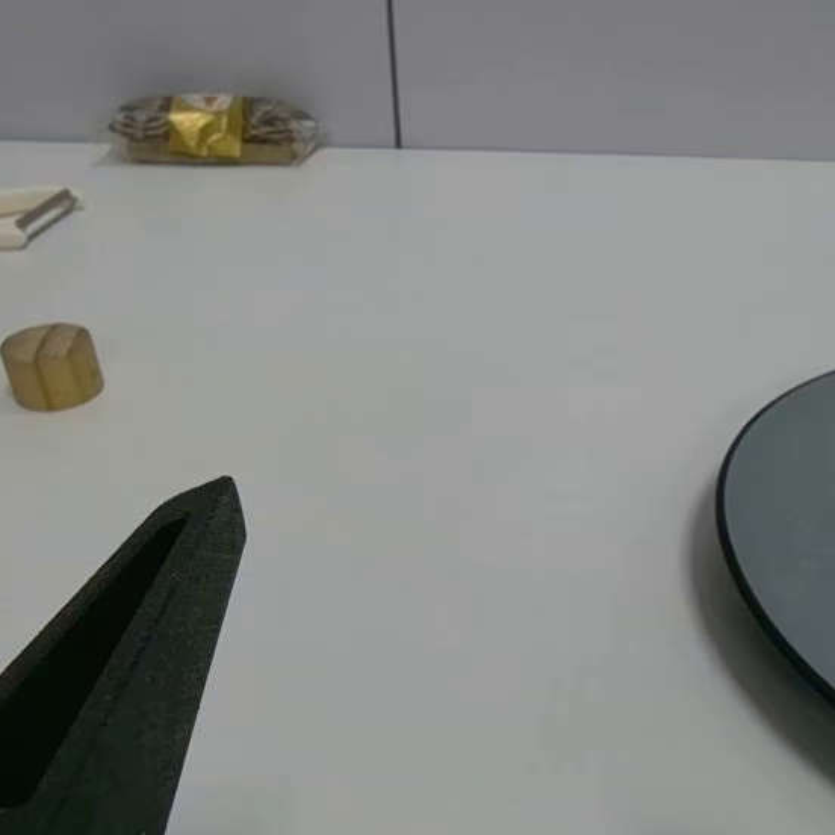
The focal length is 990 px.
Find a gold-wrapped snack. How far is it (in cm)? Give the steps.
Position in the image: (174, 126)
Edges: (109, 127), (318, 130)
Span in pixels = sqrt((318 - 109)^2 + (130 - 127)^2) = 209 px
Physical span ≈ 12.1 cm
Depth = focal length * physical span / span in pixels = 990 * 12.1 / 209 = 57.3 cm
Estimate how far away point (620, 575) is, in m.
0.291
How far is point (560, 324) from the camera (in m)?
0.422
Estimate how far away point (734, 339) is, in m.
0.413
